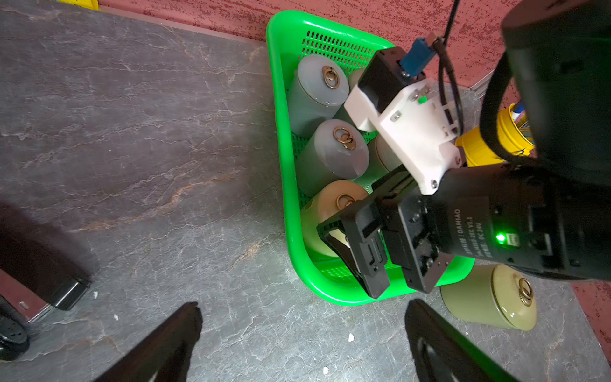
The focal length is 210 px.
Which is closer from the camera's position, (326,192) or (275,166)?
(326,192)

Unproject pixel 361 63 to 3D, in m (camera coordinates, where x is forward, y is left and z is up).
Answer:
(0.394, -0.108, 0.218)

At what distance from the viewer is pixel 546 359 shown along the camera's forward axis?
0.394m

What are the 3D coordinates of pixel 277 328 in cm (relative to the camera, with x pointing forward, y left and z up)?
(25.7, 3.1, -15.6)

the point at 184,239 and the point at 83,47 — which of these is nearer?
the point at 184,239

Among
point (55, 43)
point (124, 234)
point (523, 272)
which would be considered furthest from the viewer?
point (55, 43)

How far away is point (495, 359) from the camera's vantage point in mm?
354

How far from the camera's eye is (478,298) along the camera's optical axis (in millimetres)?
305

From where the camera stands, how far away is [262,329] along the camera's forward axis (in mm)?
251

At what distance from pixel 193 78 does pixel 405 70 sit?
1.036 feet

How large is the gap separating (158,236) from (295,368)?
0.214 m

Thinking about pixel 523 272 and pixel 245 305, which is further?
pixel 245 305

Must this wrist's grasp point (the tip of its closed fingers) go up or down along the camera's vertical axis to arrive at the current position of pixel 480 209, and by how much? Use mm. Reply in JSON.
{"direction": "up", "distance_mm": 40}

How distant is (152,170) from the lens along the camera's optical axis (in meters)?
0.267

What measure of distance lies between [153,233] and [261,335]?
166 millimetres

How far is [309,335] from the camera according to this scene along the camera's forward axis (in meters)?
0.267

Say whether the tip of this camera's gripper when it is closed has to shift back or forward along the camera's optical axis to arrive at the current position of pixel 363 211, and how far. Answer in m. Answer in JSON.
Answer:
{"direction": "forward", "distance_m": 0.046}

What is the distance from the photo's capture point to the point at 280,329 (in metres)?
0.258

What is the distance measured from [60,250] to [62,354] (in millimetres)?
88

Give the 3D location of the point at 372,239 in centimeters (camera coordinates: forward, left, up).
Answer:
(14.9, -4.9, -3.2)

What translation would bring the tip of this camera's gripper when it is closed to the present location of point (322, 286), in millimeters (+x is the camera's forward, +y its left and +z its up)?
(97, -18, -31)

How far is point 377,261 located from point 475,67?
759 mm

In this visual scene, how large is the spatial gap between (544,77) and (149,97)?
37.9 cm

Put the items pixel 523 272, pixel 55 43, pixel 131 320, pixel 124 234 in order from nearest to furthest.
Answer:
1. pixel 523 272
2. pixel 131 320
3. pixel 124 234
4. pixel 55 43

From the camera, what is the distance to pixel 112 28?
311 mm

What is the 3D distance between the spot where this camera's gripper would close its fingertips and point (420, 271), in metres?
0.086

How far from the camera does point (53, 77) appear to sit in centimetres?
26.3
